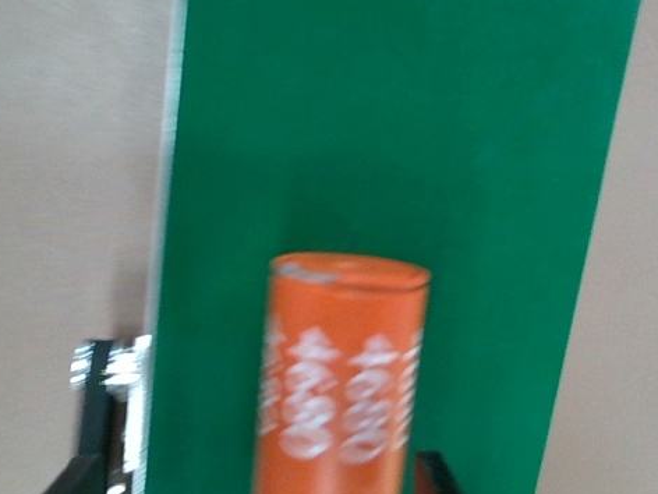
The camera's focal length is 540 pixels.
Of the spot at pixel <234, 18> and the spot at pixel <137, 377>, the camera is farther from the spot at pixel <137, 377>.
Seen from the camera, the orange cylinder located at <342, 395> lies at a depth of 14 cm.
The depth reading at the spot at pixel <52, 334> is 23 cm.
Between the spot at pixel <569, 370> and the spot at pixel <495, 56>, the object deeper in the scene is the spot at pixel <569, 370>.
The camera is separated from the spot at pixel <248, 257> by 17 cm.
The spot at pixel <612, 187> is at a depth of 28 cm.
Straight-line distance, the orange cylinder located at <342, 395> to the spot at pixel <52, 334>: 15 cm.
